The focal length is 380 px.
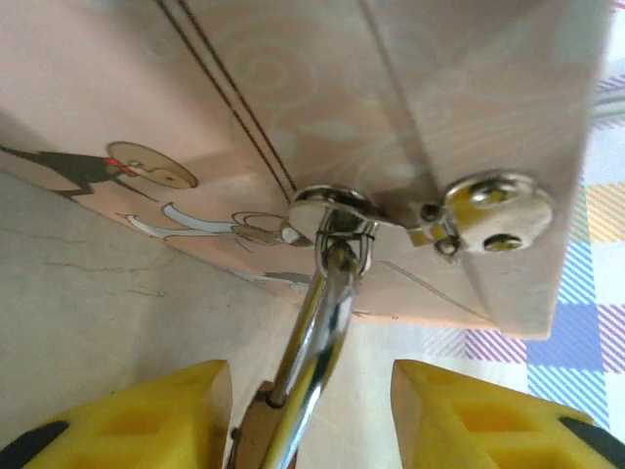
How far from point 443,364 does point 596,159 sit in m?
0.42

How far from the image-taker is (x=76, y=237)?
0.256 feet

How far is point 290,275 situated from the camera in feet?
0.35

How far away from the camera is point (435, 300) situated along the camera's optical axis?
10.3 centimetres

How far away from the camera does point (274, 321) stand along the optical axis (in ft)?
0.45

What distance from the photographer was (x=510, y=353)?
21.75 inches

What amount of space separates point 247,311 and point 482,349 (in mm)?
547

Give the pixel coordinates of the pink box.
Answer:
[117, 88]

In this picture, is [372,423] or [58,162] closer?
[58,162]

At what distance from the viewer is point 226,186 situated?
2.39 inches

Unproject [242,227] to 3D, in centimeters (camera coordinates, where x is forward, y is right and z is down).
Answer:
(7.6, -1.3, -0.2)

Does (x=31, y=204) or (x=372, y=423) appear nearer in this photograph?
(x=31, y=204)

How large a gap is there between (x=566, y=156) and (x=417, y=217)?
2.2cm

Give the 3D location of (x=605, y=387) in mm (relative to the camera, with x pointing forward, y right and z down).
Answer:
(491, 387, 196)

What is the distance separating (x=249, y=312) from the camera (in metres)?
0.12

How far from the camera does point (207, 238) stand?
8.8 centimetres

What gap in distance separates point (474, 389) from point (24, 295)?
0.282ft

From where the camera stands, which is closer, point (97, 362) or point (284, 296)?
point (97, 362)
